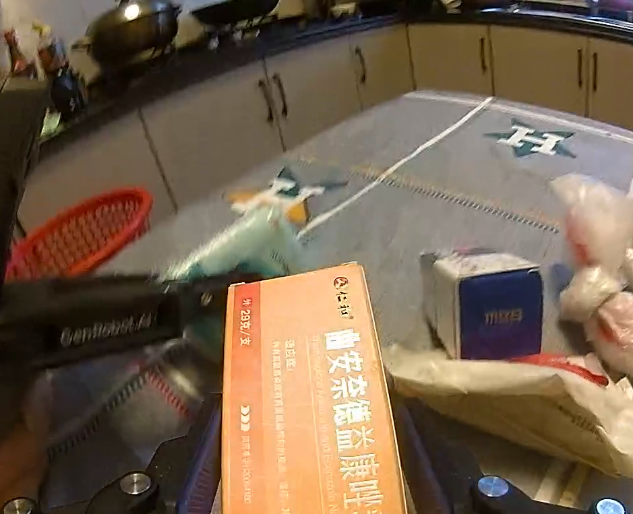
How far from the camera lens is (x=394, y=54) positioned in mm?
1452

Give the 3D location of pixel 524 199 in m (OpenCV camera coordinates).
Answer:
(0.161, -0.047, 0.291)

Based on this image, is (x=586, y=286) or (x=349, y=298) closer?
(x=349, y=298)

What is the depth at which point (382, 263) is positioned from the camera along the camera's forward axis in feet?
0.84

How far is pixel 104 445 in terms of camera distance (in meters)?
0.17

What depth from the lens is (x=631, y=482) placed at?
0.369 feet

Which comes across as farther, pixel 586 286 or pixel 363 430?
pixel 586 286

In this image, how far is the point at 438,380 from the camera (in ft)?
0.43

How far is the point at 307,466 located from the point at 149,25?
1223mm

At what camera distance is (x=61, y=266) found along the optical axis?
1.460 feet

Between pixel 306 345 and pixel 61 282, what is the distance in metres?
0.12

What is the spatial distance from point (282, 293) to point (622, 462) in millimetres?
130

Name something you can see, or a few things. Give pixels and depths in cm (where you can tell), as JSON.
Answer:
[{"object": "knotted clear plastic bag", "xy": [601, 263]}, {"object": "orange medicine box", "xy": [305, 344], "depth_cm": 11.7}, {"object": "crumpled paper wrapper", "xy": [534, 411], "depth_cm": 11.9}, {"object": "white-and-blue carton", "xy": [487, 310], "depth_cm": 14.1}]

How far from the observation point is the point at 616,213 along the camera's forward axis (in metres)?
0.17

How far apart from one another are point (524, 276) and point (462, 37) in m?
1.53

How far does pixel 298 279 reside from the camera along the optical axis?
0.442ft

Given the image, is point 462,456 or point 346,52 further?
point 346,52

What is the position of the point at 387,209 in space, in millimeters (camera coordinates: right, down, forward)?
(53, -36, 305)
